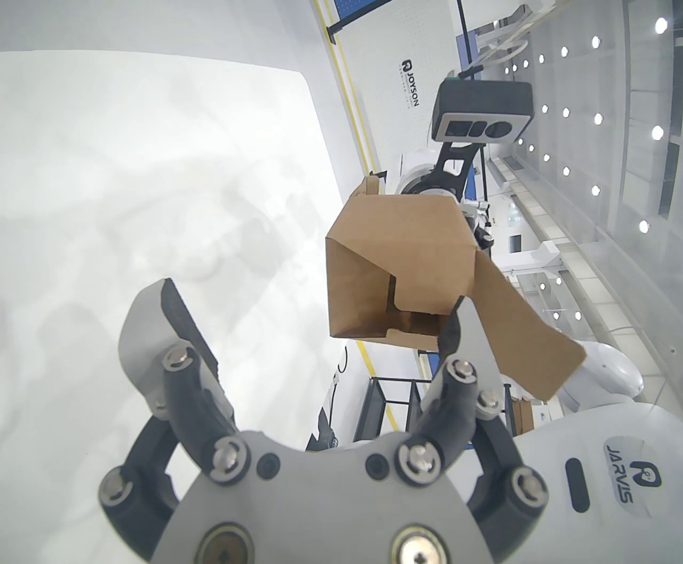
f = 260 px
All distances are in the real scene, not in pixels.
Input: I'd like to know the distance between the point at x=320, y=83 and the point at x=168, y=68.
Output: It comes to 2279 mm.
Input: I'd like to know the distance between the point at x=346, y=294 and the point at x=192, y=149.
Output: It comes to 273 mm.
Input: I'd like to know the distance between the point at x=141, y=322 and the point at x=311, y=422.
Output: It comes to 477 mm.
Input: What's the z-distance of the point at x=346, y=294 from the camera?
Output: Looks like 164 mm.
